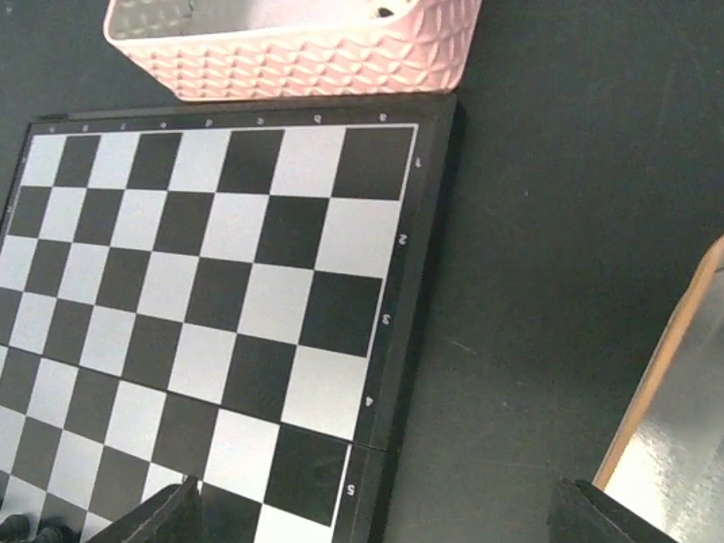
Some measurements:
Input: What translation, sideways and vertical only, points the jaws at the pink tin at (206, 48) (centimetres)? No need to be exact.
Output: 7 left and 8 up
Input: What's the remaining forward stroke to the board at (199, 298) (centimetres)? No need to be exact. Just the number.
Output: 15
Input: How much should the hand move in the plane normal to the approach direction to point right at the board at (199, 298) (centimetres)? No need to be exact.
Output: 8 left and 2 down
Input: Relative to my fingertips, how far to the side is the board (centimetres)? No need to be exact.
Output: 8 left
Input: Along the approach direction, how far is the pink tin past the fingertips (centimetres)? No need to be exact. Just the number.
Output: 19
